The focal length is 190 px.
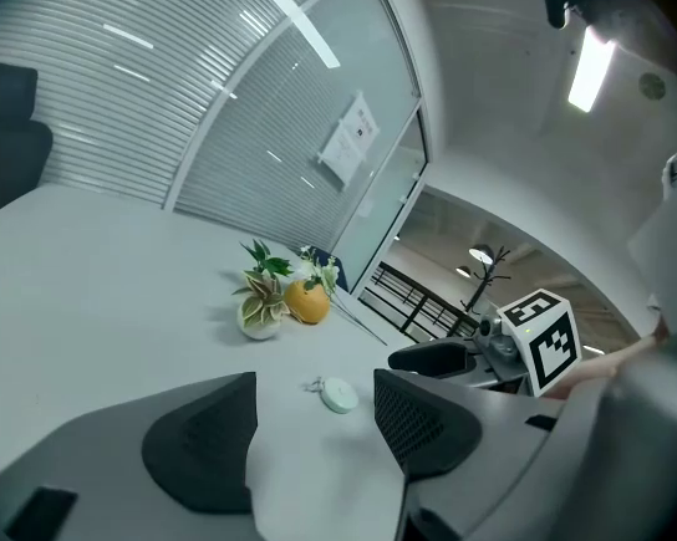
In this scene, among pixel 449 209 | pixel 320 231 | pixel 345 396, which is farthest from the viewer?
pixel 449 209

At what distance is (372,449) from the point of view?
6.35 inches

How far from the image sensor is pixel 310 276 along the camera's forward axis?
0.435m

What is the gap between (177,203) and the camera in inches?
20.51

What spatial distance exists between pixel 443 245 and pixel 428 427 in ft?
11.676

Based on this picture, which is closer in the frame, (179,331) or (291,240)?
(179,331)

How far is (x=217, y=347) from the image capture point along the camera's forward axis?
182 millimetres

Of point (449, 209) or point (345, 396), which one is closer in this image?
point (345, 396)

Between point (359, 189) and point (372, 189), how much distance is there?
0.155 metres

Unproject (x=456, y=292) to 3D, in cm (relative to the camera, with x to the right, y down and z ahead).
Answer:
(206.8, 37.4, 304.8)

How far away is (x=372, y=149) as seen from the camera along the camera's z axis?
46.31 inches

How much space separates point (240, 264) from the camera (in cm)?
44.5

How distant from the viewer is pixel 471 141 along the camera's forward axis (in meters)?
1.984

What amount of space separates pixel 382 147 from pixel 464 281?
2795 millimetres

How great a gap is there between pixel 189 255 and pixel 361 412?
0.431 meters

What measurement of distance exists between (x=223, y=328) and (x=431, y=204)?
11.023 ft

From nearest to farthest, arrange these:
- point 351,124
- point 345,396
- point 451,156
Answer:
point 345,396 < point 351,124 < point 451,156

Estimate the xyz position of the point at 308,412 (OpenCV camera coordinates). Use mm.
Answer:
(-30, 156, 173)

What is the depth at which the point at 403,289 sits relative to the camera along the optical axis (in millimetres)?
2542

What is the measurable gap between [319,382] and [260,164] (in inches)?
32.72

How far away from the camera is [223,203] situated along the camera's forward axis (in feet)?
2.188

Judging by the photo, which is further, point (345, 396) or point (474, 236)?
point (474, 236)

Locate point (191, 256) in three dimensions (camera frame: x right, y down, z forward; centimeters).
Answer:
(-31.0, -3.2, 32.8)
